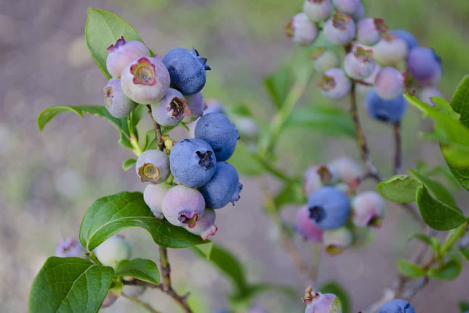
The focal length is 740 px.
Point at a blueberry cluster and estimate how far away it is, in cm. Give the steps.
Pixel: (185, 155)
Edge pixels: (139, 42), (213, 232)
Apparent size = √((213 − 139)² + (232 − 42)²) = 204 px
Physical size ≈ 5.9 cm
Depth = focal length × physical size / apparent size = 740 × 5.9 / 204 = 21.4 cm
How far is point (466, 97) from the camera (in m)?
0.206
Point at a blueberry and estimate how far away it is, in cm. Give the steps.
Pixel: (145, 80)
Edge pixels: (121, 83), (169, 77)
Apparent size = √((169 − 121)² + (83 − 77)²) = 48 px
Physical size ≈ 1.3 cm
Depth = focal length × physical size / apparent size = 740 × 1.3 / 48 = 20.0 cm
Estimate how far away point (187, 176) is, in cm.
20.5
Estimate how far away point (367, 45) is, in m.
0.257
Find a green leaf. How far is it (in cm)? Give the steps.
Pixel: (129, 217)
Edge pixels: (84, 215), (199, 236)
Apparent size = √((199 − 84)² + (236 − 215)²) = 117 px
Physical size ≈ 3.5 cm
Depth = focal length × physical size / apparent size = 740 × 3.5 / 117 = 22.1 cm
